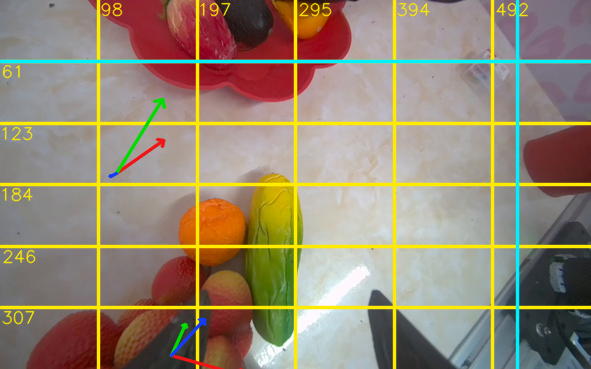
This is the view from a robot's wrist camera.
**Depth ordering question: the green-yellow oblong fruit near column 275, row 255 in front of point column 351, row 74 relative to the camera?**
Yes

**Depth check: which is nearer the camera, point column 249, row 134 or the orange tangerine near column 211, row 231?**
The orange tangerine near column 211, row 231

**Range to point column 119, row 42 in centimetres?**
21.5 centimeters

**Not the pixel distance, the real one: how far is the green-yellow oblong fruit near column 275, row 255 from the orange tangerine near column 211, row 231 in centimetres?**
4.9 centimeters

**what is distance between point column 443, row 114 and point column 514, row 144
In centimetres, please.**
13.7 centimeters

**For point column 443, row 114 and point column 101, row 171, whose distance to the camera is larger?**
Point column 443, row 114

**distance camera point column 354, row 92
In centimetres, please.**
27.5 centimeters

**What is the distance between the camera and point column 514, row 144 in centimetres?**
32.8 centimeters

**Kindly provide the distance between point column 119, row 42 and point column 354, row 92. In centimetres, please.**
27.0 centimeters

